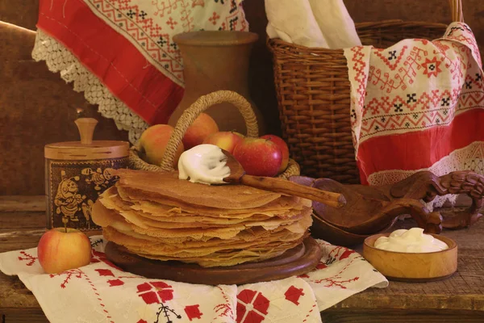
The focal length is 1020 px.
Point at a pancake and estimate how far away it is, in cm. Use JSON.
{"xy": [198, 220], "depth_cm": 116.6}
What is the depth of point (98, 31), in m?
1.599
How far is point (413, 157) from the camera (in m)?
1.431
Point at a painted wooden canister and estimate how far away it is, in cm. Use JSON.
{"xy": [80, 176], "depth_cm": 134.4}
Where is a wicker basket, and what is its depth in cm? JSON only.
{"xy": [190, 119], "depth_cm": 136.6}
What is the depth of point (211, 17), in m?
1.604
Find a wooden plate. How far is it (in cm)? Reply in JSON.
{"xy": [219, 274], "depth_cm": 117.7}
